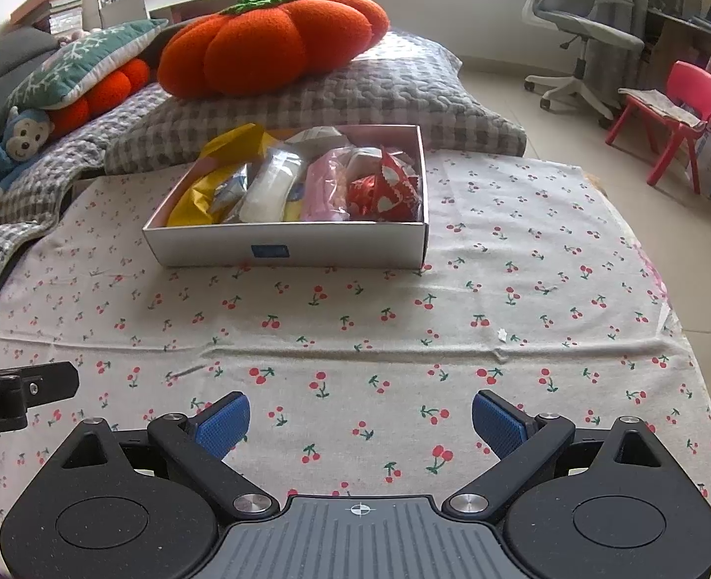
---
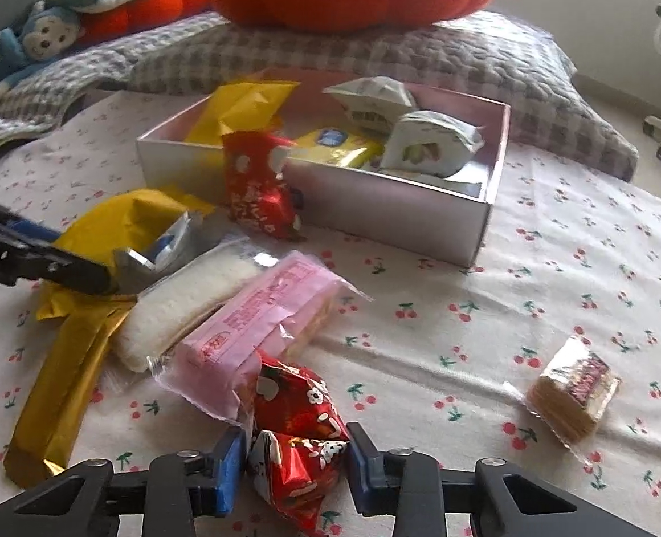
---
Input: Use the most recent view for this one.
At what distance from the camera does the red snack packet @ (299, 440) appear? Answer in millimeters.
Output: Depth: 112 millimetres.
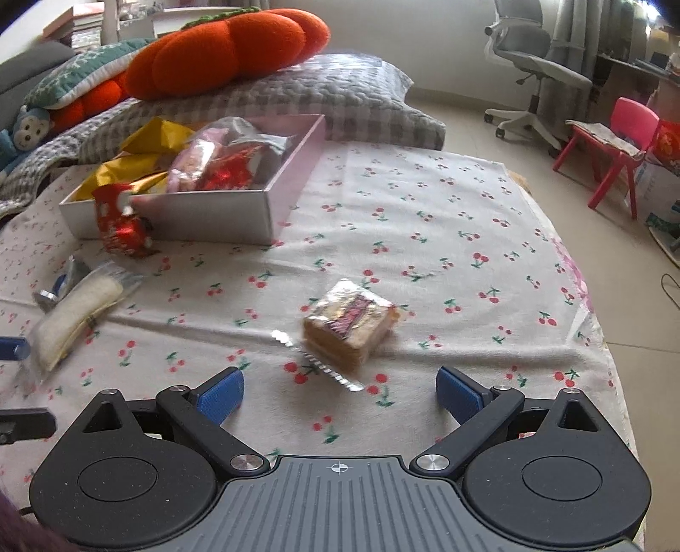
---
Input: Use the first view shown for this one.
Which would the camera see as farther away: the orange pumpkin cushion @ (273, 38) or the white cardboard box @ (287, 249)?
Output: The farther one is the orange pumpkin cushion.
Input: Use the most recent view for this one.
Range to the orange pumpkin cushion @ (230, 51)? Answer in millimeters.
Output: The depth is 326 millimetres.
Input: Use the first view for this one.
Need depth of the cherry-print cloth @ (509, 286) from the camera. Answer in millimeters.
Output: I'd say 282 millimetres.
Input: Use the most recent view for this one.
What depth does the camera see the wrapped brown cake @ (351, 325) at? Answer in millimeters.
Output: Its depth is about 154 millimetres.
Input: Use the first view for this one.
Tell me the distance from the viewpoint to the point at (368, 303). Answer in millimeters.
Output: Somewhere near 279 millimetres.
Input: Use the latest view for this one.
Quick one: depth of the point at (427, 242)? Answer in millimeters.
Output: I'd say 232 millimetres.
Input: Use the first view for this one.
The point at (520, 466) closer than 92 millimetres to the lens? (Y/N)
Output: Y
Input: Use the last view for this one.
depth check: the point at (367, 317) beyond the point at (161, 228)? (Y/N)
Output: N
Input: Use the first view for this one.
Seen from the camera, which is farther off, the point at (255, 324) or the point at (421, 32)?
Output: the point at (421, 32)
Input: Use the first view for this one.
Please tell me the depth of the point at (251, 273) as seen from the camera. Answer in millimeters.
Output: I'd estimate 310 millimetres.
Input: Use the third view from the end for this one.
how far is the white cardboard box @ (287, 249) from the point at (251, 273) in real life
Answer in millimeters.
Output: Looks like 41 millimetres.
